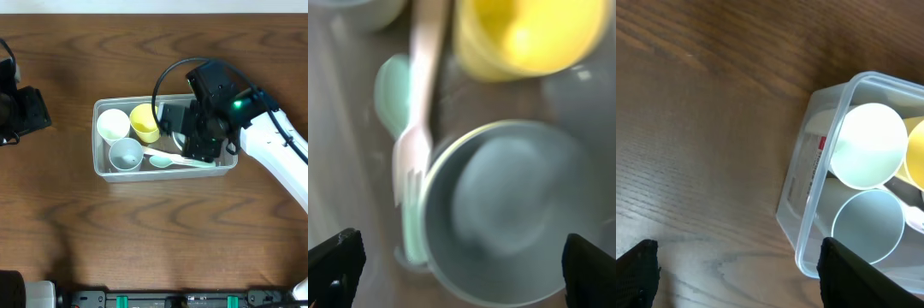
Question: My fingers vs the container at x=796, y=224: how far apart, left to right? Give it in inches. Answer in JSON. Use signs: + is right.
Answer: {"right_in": 2.4}

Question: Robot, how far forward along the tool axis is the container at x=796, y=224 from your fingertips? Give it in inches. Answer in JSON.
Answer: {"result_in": 5.5}

